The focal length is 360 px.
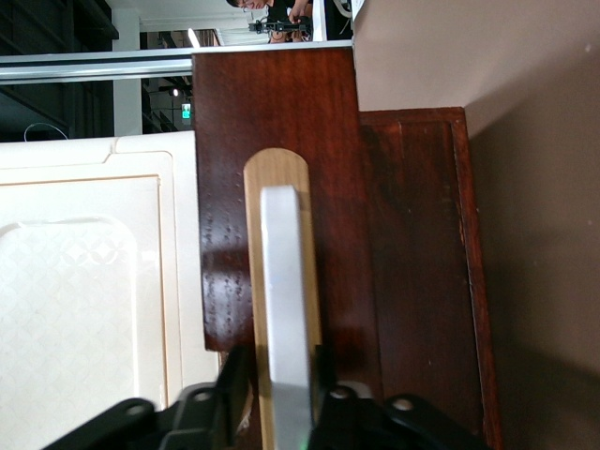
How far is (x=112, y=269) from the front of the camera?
279 millimetres

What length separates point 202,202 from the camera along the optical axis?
0.17m

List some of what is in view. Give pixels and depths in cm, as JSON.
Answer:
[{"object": "white loop handle", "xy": [281, 272], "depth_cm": 13.5}, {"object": "pale wood strip", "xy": [277, 165], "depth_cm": 16.2}]

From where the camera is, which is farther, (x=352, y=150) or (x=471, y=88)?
(x=471, y=88)

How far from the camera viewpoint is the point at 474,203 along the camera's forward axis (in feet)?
0.90

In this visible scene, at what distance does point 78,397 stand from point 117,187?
16.2cm

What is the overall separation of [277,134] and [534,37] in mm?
149

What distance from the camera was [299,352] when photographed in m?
0.14

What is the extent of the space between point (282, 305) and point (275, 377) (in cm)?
2.7

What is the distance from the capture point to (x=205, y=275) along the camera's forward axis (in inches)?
6.51

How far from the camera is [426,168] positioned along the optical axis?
279 mm

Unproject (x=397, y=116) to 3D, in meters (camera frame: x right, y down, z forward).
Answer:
(0.073, -0.088, 0.281)

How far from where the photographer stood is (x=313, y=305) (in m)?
0.14

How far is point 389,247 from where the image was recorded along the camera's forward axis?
27.6cm

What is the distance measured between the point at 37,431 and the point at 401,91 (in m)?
0.47

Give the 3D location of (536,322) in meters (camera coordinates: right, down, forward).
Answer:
(0.136, 0.053, 0.210)

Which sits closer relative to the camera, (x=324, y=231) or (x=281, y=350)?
(x=281, y=350)
